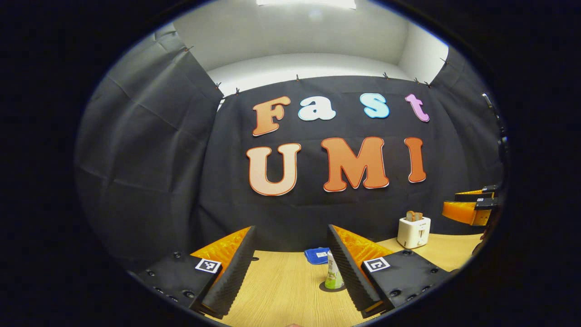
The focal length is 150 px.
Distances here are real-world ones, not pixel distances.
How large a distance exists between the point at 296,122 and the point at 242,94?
66.1 cm

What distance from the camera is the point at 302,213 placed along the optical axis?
2.307 feet

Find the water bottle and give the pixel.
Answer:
(334, 272)

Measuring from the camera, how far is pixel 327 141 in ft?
2.507

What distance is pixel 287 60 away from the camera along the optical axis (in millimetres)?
1256

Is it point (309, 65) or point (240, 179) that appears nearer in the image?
point (240, 179)

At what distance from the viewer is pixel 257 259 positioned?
0.582m

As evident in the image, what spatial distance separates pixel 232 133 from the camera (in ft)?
2.903

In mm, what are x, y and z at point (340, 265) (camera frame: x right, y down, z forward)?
(41, 94, 88)

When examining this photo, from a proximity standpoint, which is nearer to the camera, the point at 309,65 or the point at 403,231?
the point at 403,231

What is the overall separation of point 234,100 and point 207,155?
1.984 feet

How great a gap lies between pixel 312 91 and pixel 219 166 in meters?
0.880

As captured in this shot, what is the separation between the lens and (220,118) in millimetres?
958

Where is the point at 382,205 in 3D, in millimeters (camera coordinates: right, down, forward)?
(504, 243, 650)

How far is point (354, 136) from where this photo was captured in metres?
0.754

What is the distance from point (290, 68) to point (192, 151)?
130.9cm

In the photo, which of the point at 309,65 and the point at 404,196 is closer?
the point at 404,196

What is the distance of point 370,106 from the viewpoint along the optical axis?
2.641 feet
